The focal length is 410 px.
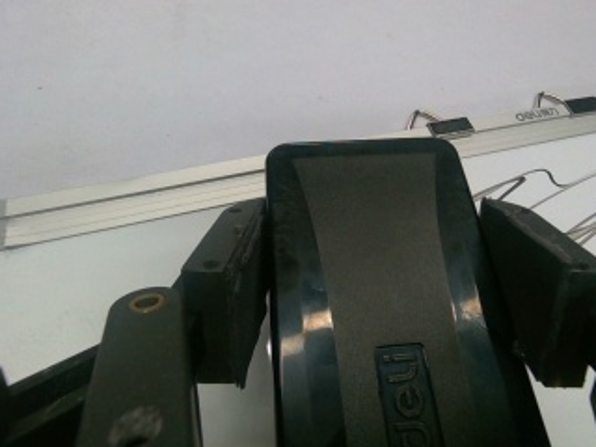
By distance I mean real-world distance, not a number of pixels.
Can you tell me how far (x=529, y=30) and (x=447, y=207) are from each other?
0.19 metres

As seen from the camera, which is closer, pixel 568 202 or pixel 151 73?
pixel 568 202

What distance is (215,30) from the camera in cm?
20.0

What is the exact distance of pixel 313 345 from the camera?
0.243 feet

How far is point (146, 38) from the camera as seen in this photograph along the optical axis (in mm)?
194

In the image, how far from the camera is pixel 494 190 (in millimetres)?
149

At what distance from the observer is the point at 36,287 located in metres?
0.12

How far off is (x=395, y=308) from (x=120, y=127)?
139 millimetres

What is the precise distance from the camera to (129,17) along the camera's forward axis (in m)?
0.20

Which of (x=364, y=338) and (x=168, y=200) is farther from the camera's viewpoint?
(x=168, y=200)

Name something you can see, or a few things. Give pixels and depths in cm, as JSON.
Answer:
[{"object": "black rectangular plastic whiteboard eraser", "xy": [375, 298], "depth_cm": 7.8}]

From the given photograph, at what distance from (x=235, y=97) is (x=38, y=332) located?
114 mm

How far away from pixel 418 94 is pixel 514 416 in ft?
0.51

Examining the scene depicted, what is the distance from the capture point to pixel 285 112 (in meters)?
0.18

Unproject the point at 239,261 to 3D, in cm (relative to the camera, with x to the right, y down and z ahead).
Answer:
(-1.0, 0.7, 7.4)

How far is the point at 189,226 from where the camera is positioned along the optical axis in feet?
0.46

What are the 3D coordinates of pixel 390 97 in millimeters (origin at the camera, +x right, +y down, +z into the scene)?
(43, -58, 185)
